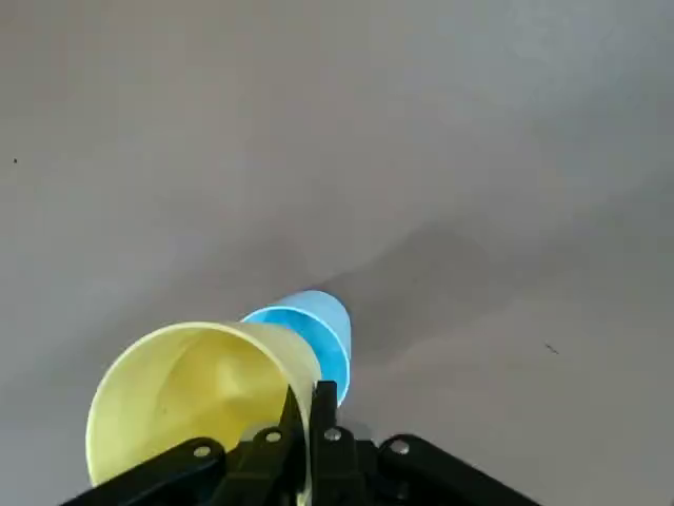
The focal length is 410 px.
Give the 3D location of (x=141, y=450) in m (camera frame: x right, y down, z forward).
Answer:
(-0.076, 0.075, 0.155)

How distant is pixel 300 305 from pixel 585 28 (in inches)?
10.08

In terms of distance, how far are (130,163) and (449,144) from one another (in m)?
0.249

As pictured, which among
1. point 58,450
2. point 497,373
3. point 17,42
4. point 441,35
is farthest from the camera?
point 58,450

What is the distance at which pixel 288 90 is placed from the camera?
29.9 centimetres

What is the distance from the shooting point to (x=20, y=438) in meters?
0.385

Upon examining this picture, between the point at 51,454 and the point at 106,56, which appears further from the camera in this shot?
the point at 51,454

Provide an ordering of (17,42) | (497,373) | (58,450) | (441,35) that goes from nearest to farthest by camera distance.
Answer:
(441,35) → (497,373) → (17,42) → (58,450)

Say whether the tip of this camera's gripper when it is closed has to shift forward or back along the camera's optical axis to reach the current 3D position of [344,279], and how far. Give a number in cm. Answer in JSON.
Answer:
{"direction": "forward", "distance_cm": 15.8}

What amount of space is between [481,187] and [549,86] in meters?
0.078

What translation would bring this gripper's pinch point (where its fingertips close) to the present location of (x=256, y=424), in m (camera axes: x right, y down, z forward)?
(-0.031, 0.027, 0.041)

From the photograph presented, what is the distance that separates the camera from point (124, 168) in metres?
0.328

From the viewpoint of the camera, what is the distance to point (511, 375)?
30.4 cm

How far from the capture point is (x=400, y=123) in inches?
11.41

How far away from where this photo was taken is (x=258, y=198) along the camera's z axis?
31.5 centimetres

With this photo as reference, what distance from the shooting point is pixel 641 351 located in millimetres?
286

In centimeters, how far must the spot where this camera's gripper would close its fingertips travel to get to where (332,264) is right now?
16.4

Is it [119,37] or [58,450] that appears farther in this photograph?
[58,450]

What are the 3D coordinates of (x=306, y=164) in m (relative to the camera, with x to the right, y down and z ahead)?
(-0.023, -0.067, 0.305)

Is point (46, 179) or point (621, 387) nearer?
point (621, 387)

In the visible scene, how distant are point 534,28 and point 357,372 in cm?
27.4

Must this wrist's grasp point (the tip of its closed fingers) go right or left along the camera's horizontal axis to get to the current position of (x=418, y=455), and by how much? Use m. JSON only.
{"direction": "right", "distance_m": 0.028}

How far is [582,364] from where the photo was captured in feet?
0.965

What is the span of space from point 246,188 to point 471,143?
16.8 cm

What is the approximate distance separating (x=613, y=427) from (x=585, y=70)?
0.253m

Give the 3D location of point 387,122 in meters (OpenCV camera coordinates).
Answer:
(0.035, -0.094, 0.291)

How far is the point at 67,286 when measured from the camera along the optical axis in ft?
1.158
